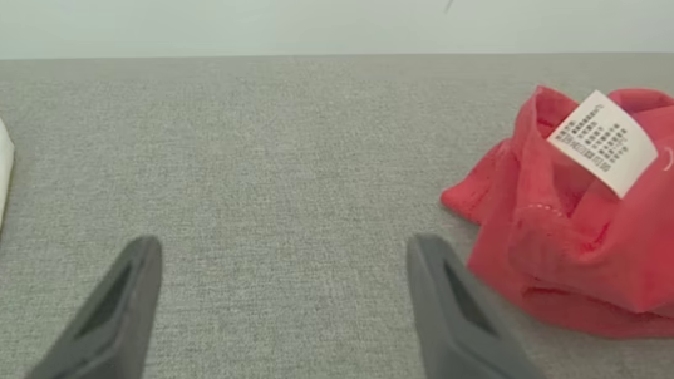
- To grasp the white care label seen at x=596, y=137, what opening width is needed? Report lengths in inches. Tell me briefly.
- I'd put it at 1.3 inches.
